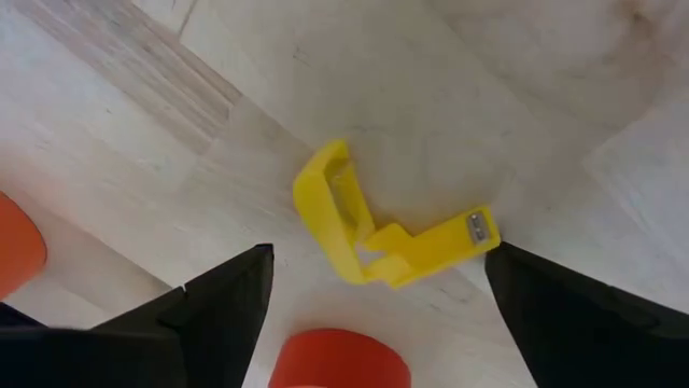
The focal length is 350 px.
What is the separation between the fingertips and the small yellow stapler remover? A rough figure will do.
0.03 m
